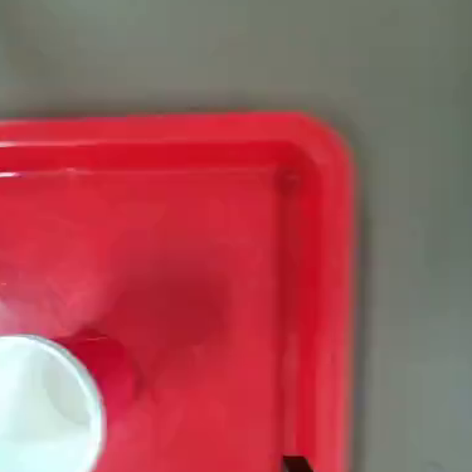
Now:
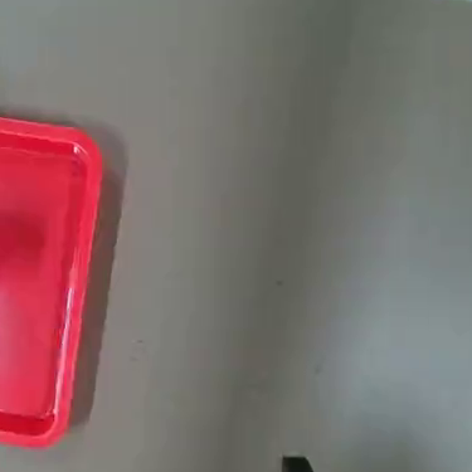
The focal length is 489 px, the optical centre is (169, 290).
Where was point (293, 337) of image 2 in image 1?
out of view
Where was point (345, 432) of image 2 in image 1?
out of view
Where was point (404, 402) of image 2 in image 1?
out of view
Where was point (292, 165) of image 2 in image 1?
out of view
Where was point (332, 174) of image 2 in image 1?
out of view
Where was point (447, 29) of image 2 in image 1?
out of view
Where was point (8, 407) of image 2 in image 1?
out of view
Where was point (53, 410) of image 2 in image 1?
out of view
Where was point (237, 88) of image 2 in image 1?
out of view
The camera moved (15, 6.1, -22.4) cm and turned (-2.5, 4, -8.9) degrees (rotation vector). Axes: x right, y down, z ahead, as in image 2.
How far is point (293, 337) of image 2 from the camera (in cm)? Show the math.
Match in image 1: out of view, so can't triangulate
Estimated depth ≈ 52.3 cm
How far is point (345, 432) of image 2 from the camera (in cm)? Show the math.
Match in image 1: out of view, so can't triangulate
Estimated depth ≈ 53.3 cm
